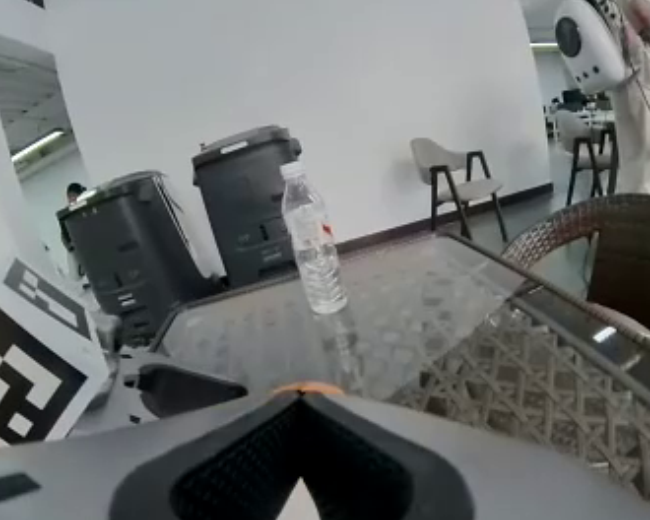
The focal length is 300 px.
Of the spot at pixel (x=52, y=302) and the spot at pixel (x=355, y=24), the camera is farther from the spot at pixel (x=355, y=24).
Out of the spot at pixel (x=115, y=109) and the spot at pixel (x=487, y=339), closest to the camera is the spot at pixel (x=487, y=339).
Ranking the spot at pixel (x=235, y=184) and the spot at pixel (x=347, y=101) by depth, the farther comes out as the spot at pixel (x=347, y=101).
Looking through the camera, the spot at pixel (x=383, y=152) is about 2.13 m away.
In the real scene, the spot at pixel (x=383, y=152) and the spot at pixel (x=52, y=302) are separated by 2.25 m, point to point.
